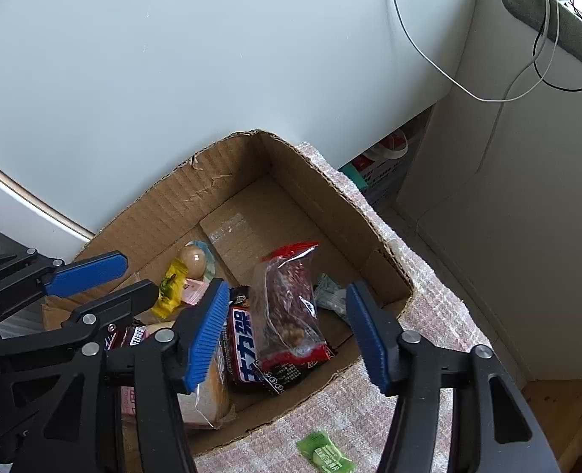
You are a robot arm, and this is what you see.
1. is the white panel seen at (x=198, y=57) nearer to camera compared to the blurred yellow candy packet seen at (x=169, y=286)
yes
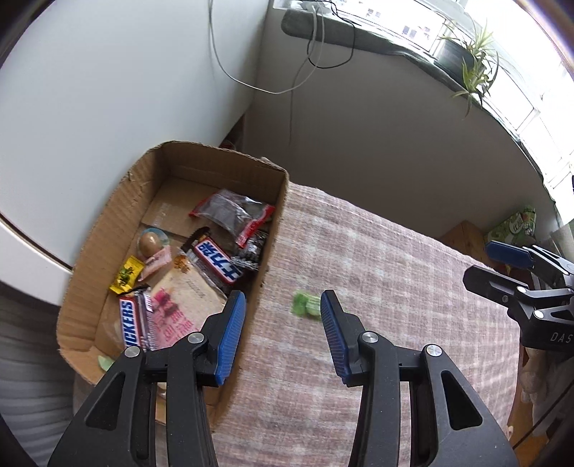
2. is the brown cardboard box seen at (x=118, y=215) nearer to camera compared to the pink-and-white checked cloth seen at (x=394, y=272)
yes
